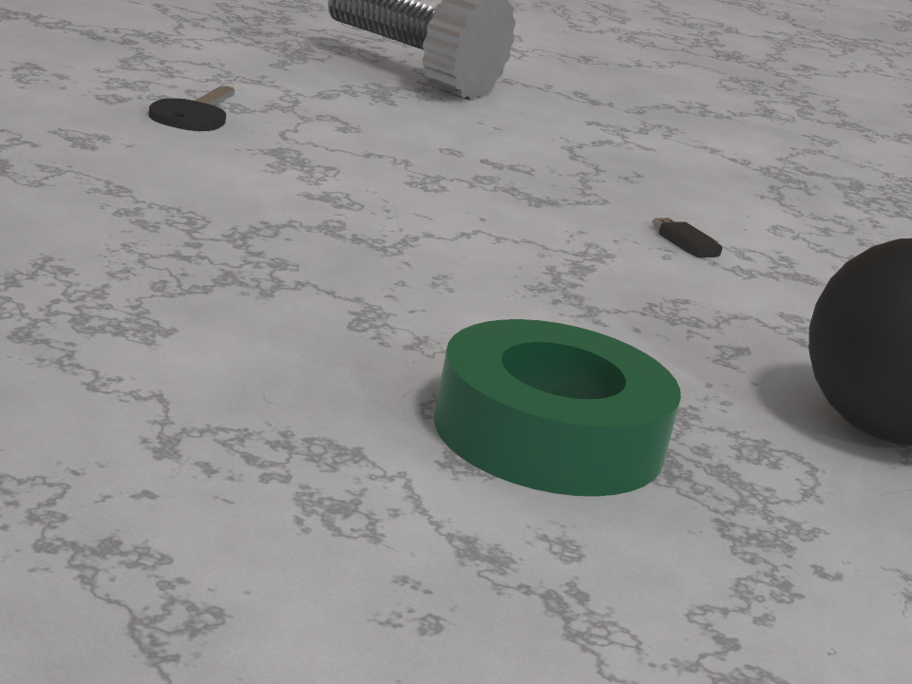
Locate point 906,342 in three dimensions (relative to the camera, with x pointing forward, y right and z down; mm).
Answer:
(403, 116, 0)

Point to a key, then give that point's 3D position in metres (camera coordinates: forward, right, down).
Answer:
[192,111], at (0.590, -0.099, -0.087)

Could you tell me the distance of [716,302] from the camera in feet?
1.68

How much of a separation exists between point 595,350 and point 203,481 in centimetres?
11.3

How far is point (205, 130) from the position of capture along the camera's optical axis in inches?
22.89

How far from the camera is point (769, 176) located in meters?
0.66

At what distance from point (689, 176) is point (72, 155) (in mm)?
250

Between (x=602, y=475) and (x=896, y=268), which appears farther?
(x=896, y=268)

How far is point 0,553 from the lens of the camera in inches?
12.26

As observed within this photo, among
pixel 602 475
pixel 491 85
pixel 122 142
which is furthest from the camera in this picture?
pixel 491 85

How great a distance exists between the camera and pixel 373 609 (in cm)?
31.6

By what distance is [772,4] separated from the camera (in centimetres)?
104.8

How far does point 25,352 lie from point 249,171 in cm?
17.2

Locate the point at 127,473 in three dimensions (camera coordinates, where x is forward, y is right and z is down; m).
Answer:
(0.348, -0.073, 0.029)

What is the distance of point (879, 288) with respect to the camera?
41.0 cm

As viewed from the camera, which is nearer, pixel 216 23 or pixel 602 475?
pixel 602 475

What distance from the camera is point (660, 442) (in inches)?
15.09

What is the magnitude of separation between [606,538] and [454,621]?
2.19 inches
